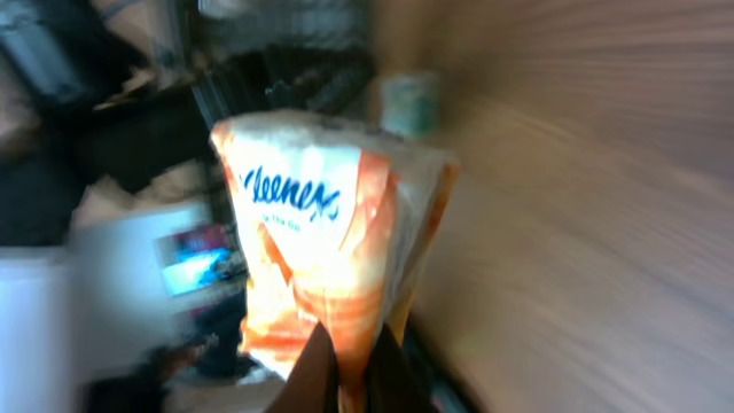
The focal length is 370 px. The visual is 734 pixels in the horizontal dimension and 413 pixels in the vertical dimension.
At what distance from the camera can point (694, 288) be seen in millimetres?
238

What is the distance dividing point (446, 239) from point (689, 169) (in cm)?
25.0

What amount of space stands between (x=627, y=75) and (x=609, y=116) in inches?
1.13

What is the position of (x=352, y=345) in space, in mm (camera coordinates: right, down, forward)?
(-2, 29, 77)

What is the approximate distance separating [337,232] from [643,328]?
0.968 ft

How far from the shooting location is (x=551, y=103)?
0.990 feet

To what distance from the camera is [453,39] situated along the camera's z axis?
1.257 ft

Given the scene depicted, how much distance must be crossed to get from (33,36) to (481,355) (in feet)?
1.551

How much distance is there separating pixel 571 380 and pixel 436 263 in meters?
0.192

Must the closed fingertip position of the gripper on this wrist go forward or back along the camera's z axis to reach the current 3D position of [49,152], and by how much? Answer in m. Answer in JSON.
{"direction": "forward", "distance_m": 0.126}

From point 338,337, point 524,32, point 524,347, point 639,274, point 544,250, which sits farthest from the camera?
point 524,347

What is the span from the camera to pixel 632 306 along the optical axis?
27.3cm

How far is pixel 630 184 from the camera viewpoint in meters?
0.260

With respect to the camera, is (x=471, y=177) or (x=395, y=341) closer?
(x=395, y=341)

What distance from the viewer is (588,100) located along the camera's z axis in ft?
0.902

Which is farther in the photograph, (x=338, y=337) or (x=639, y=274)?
(x=639, y=274)

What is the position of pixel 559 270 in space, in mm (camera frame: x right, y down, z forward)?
(170, 57, 322)

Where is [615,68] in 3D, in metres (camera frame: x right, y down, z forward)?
(0.175, -0.095, 0.256)

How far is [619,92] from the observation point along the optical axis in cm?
25.6

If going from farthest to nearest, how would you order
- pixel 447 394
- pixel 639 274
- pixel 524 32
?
pixel 447 394
pixel 524 32
pixel 639 274

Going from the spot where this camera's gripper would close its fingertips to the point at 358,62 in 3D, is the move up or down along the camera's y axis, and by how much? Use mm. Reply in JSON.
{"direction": "up", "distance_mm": 133}

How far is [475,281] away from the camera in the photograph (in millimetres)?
418

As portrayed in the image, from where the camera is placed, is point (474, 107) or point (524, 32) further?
point (474, 107)

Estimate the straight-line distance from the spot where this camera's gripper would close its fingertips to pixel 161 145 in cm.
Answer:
21.7

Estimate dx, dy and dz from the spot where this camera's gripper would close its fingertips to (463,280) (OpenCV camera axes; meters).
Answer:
(0.117, 0.053, 0.339)

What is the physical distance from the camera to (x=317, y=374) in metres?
0.067
